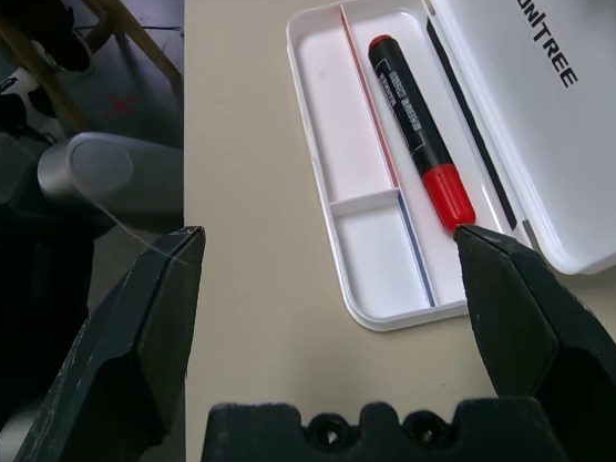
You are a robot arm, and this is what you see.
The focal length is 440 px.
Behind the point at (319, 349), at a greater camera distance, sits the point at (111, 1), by 94 centimeters.
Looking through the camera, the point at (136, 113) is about 125 centimeters away.
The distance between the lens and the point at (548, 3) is 18 centimeters.
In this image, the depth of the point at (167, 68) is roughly 129 centimeters.
